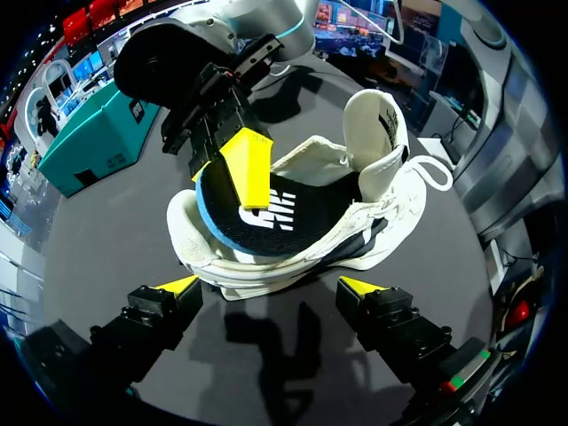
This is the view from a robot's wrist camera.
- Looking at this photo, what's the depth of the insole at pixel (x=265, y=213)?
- 10.5 cm
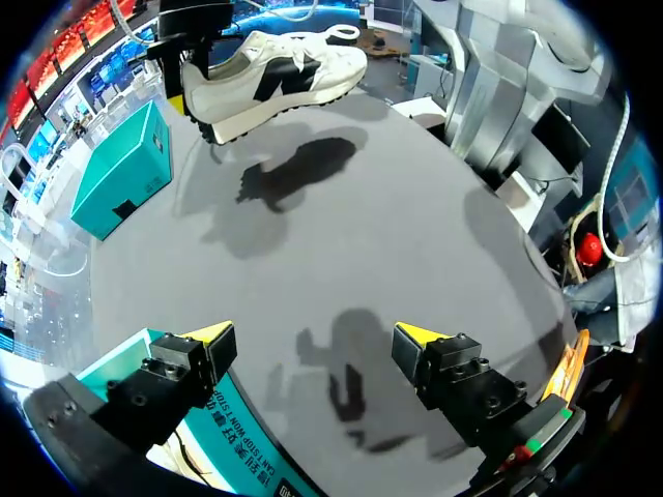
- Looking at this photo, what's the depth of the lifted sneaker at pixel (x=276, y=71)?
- 20.2 cm
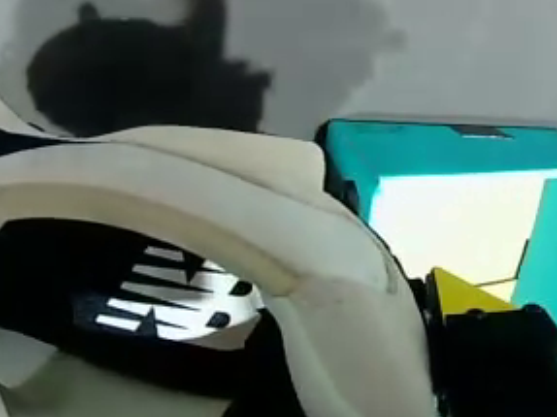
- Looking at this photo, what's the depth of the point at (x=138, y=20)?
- 31.9 cm
